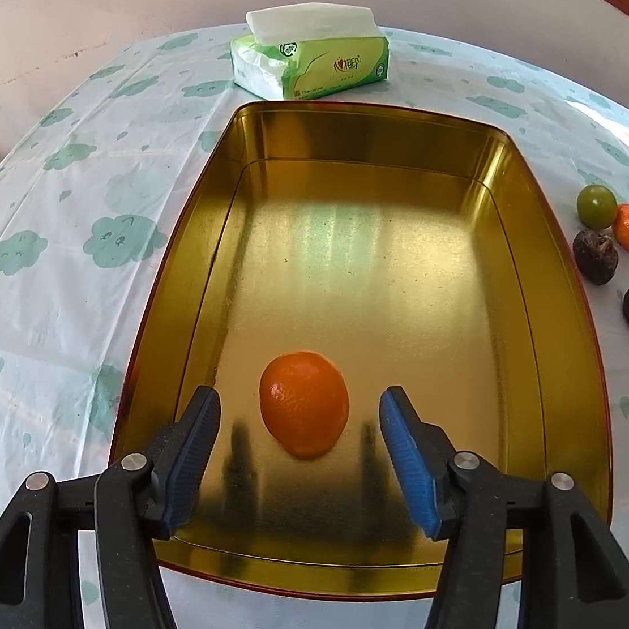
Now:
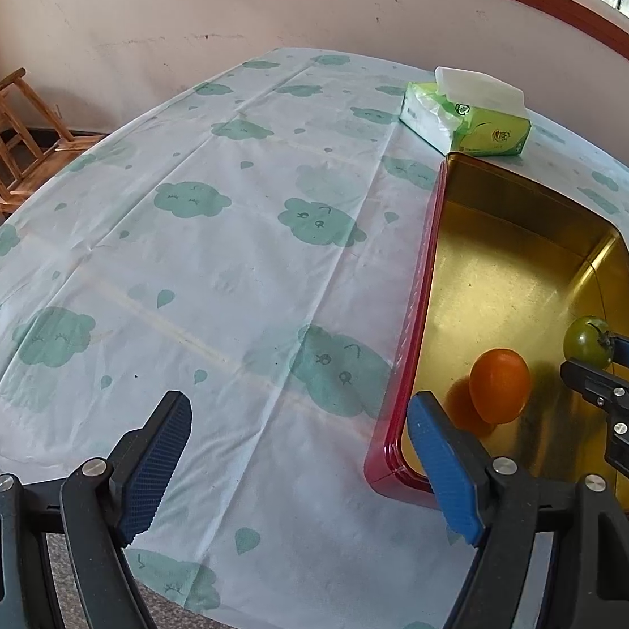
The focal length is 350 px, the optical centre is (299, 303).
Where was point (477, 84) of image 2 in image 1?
[300, 16]
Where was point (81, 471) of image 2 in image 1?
on the gripper
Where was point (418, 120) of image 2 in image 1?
[247, 78]
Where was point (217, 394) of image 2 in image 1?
[39, 455]
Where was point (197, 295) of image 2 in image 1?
[18, 357]
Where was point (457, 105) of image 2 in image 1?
[281, 47]
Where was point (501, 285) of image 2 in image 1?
[341, 248]
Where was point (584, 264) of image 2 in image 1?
[475, 187]
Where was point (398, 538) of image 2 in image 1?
[223, 591]
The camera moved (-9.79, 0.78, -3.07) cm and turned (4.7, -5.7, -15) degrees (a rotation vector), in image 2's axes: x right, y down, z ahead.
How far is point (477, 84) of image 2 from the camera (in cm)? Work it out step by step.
Same point in image 1: (300, 16)
Lens distortion: too large to triangulate
Estimated depth ~ 27.5 cm
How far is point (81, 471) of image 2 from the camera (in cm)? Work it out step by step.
Same point in image 1: it moves with the camera, so can't triangulate
Estimated depth ~ 6.5 cm
